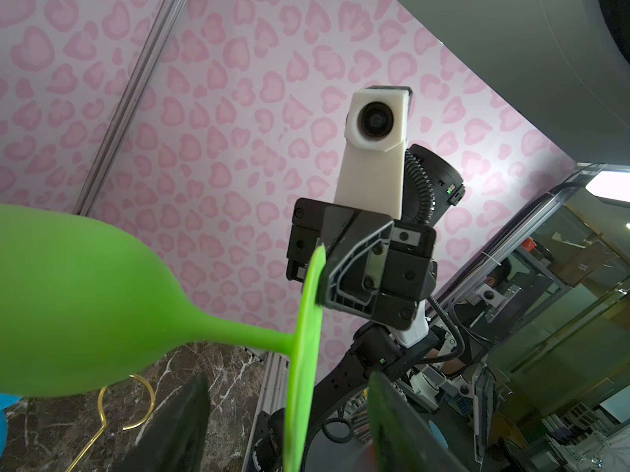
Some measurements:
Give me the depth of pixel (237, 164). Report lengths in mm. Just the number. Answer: 740
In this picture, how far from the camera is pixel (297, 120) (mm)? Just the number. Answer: 713
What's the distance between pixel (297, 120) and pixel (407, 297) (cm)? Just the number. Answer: 62.8
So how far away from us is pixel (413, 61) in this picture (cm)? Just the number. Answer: 68.2
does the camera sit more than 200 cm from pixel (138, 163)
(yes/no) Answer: no
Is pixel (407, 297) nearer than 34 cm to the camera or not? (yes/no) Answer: yes
